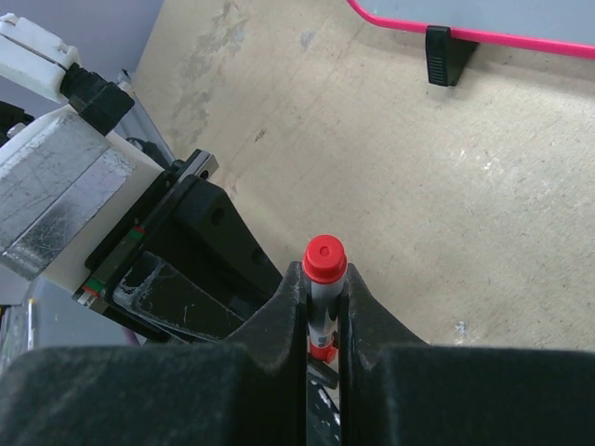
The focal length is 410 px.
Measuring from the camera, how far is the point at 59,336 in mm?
650

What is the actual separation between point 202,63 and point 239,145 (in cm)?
14.1

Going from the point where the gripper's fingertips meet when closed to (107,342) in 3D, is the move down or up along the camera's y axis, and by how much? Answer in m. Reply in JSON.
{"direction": "down", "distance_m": 0.120}

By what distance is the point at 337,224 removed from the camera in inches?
10.85

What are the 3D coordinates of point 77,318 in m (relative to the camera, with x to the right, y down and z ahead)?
(-0.319, 0.139, 0.609)

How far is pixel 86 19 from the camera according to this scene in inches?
21.87

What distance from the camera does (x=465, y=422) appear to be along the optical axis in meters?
0.029

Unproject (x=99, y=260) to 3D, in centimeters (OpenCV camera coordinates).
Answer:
(-7.6, 1.4, 16.0)

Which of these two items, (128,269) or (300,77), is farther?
(300,77)

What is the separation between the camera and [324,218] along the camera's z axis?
28.5 cm

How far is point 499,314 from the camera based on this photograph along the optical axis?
0.623 feet

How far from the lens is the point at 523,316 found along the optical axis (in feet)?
0.596

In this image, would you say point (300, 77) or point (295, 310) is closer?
point (295, 310)

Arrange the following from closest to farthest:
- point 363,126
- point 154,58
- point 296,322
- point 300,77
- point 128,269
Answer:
point 296,322 → point 128,269 → point 363,126 → point 300,77 → point 154,58

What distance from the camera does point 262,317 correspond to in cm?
9.7

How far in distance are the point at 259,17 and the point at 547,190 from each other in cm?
31.2

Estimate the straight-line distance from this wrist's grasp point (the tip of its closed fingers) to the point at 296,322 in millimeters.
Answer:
53

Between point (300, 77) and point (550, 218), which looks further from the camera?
point (300, 77)

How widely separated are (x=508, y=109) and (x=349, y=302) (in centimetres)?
15.8

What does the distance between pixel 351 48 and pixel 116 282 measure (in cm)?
22.8

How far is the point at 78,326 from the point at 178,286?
52.7cm

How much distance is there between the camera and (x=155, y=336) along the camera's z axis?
0.186 metres

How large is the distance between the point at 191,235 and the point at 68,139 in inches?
2.58

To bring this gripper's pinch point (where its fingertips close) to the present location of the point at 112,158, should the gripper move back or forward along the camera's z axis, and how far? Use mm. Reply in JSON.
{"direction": "back", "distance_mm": 32}

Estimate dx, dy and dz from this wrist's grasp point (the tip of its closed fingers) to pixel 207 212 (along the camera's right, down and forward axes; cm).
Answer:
(-4.5, -3.2, 1.7)

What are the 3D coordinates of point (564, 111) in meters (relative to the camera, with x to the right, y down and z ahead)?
(0.127, -0.054, 0.182)

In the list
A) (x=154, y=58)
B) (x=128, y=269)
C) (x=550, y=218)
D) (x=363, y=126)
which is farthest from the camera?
(x=154, y=58)
